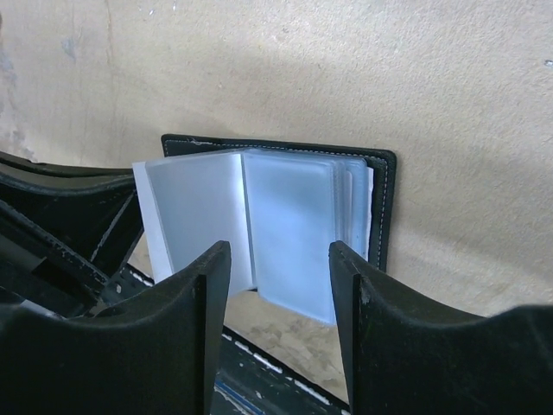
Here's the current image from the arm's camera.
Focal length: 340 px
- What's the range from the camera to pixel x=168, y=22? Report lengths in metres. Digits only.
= 0.198
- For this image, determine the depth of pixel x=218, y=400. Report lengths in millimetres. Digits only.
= 307
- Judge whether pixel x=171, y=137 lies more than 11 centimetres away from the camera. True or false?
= true
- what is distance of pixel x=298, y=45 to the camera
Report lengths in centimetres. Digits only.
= 16.3
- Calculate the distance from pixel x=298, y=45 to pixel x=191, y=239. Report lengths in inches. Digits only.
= 4.6
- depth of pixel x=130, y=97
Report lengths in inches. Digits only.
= 9.4
